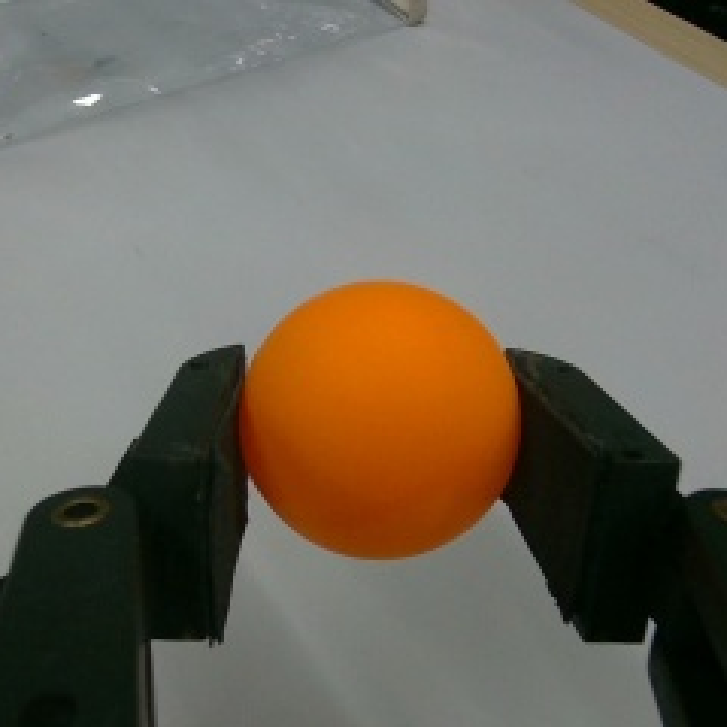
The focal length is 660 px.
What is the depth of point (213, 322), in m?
0.209
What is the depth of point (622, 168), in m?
0.280
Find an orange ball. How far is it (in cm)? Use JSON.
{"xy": [380, 416], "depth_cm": 7.4}
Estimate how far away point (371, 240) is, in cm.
23.8
